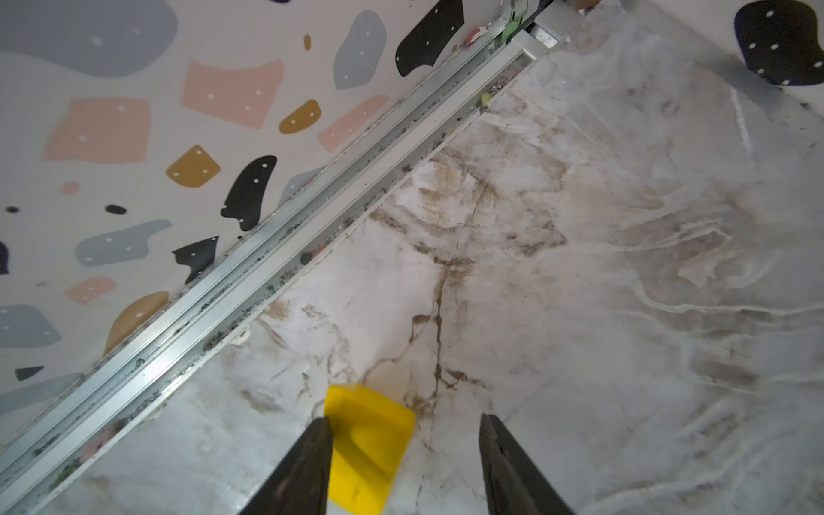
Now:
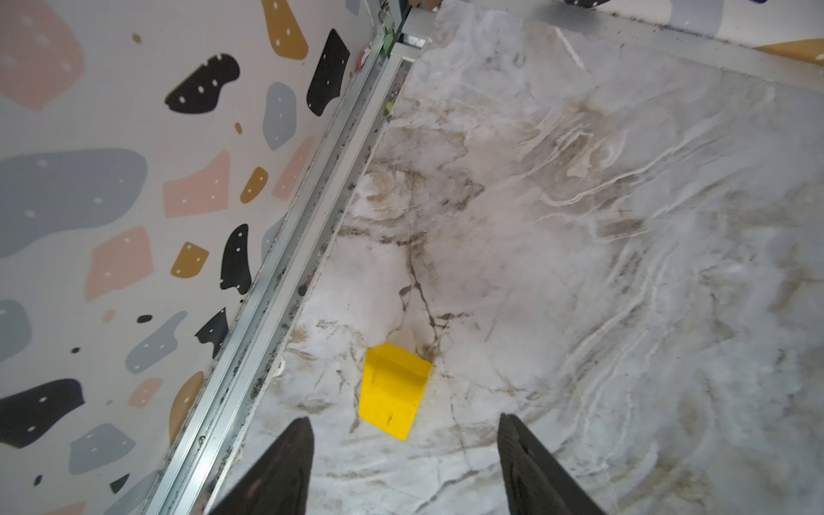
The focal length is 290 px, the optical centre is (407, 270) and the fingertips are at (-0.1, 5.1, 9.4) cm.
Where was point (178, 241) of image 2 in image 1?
[187, 139]
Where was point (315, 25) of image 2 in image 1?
out of view
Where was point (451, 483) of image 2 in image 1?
out of view
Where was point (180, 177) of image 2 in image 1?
[216, 65]
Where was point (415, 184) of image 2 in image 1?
[483, 199]
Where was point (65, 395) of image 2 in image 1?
out of view
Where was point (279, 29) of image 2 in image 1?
out of view
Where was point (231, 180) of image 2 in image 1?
[277, 100]
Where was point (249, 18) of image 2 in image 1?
out of view
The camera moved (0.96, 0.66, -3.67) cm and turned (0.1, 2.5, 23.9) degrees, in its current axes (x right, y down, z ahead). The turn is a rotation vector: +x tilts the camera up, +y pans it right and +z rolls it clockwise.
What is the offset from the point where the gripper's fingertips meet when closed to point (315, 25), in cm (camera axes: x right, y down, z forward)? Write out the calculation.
Match in image 1: out of view, so can't triangulate
Estimated depth ≈ 19.3 cm
Right of the camera ≈ -6.1 cm
Down from the camera ≈ -15.3 cm
From the fingertips = (right, down, depth) − fingertips = (-6.1, -15.3, 19.3) − (-0.1, 5.1, 9.4) = (-6.0, -20.4, 9.9) cm
Between the fingers? no
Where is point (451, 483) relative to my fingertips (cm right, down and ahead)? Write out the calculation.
Match in image 1: out of view, so can't triangulate
Estimated depth ≈ 15.0 cm
Right of the camera ≈ 2.3 cm
Down from the camera ≈ 10.2 cm
From the fingertips = (right, down, depth) − fingertips = (2.3, 10.2, 15.0) − (-0.1, 5.1, 9.4) = (2.4, 5.1, 5.6) cm
Between the fingers? no
